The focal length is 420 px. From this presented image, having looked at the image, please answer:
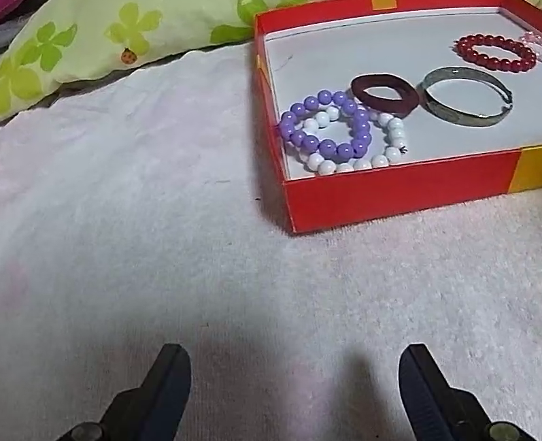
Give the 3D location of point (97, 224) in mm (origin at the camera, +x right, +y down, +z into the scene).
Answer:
(-105, 2, 238)

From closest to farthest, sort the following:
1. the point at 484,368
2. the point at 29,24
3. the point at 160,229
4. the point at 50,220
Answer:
the point at 484,368 < the point at 160,229 < the point at 50,220 < the point at 29,24

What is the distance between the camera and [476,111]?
0.238 metres

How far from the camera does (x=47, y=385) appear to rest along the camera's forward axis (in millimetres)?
167

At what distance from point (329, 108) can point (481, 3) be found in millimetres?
267

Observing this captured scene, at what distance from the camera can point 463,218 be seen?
18.8cm

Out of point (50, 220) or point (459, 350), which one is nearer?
point (459, 350)

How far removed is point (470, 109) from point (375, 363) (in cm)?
18.0

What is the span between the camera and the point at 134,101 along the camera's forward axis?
35.5 cm

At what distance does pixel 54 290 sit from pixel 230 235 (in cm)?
10.5

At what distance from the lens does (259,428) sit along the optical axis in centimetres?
14.0

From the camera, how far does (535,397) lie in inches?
4.80

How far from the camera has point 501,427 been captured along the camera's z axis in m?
0.071

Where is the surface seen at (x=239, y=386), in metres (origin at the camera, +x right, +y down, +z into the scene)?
(-0.013, 0.065, 0.154)

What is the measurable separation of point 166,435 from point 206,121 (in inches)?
9.52

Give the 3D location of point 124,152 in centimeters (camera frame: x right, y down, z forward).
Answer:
(-10.8, -5.1, 29.0)

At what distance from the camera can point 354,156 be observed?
8.86 inches

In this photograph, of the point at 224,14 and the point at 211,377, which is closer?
the point at 211,377

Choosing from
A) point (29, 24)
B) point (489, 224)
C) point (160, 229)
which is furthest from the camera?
point (29, 24)

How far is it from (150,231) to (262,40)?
21.8cm

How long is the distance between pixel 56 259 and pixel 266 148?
5.72 inches

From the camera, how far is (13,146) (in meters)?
0.367

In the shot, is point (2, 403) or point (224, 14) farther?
point (224, 14)
